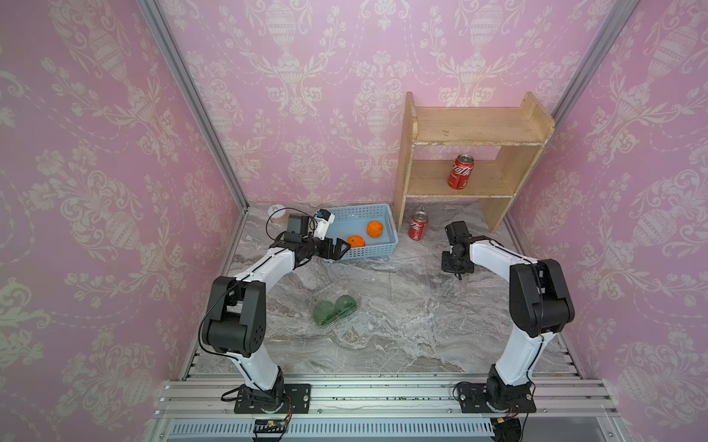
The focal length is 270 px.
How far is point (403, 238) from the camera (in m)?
1.112
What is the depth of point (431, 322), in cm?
89.0
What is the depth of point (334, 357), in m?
0.828
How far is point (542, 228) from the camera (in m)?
1.039
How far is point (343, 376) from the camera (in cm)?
81.5
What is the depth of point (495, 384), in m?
0.665
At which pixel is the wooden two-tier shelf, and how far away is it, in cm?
(497, 183), 99.8 cm
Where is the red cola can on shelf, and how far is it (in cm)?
(458, 179), 95.0 cm
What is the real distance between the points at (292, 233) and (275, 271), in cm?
17.4
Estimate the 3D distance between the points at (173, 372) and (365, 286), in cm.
63.6
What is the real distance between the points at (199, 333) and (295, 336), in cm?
45.3
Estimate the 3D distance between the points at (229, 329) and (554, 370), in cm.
89.2
